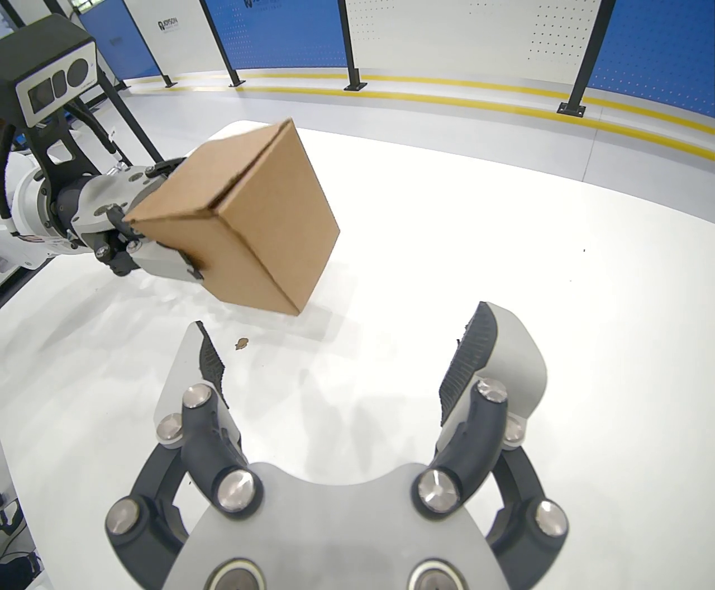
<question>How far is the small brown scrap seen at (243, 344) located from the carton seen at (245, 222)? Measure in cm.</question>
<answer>The distance of the small brown scrap seen at (243, 344) from the carton seen at (245, 222) is about 15 centimetres.</answer>
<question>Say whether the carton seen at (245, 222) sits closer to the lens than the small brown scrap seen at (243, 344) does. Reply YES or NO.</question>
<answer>YES</answer>
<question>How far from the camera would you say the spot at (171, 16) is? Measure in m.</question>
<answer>The spot at (171, 16) is at a depth of 2.41 metres.</answer>
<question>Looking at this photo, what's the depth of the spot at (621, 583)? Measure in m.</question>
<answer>The spot at (621, 583) is at a depth of 0.13 metres.</answer>
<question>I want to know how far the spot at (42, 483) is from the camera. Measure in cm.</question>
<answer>The spot at (42, 483) lies at roughly 22 centimetres from the camera.</answer>
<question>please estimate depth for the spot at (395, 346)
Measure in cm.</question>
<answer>The distance from the camera to the spot at (395, 346) is 23 centimetres.</answer>
